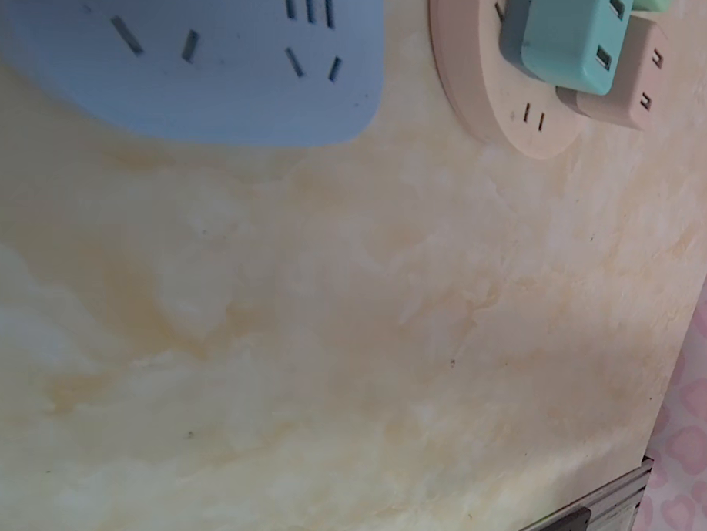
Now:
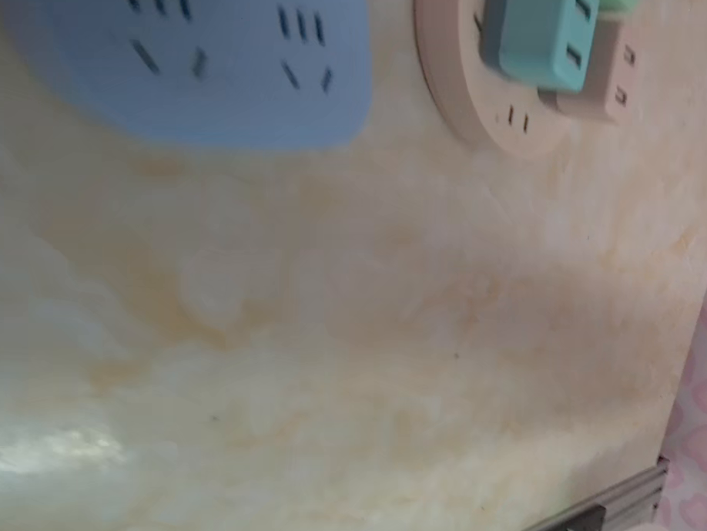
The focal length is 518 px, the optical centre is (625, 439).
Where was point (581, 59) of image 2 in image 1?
[610, 61]
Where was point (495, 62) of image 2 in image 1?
[516, 56]
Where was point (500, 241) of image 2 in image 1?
[503, 242]
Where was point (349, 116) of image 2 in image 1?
[357, 110]
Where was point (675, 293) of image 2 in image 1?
[671, 295]
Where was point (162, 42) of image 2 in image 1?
[149, 21]
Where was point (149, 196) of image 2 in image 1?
[124, 189]
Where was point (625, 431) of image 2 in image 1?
[614, 434]
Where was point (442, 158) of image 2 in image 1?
[449, 153]
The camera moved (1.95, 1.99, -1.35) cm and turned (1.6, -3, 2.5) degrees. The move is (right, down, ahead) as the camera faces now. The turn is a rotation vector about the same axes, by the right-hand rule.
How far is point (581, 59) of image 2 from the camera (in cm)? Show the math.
Match in image 1: (610, 61)
Lens distortion: small, but non-square pixels can throw off triangulation
Estimated depth ≈ 24.1 cm
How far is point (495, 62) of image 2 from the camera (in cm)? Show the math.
Match in image 1: (516, 56)
Lens distortion: small, but non-square pixels can throw off triangulation
Estimated depth ≈ 24.4 cm
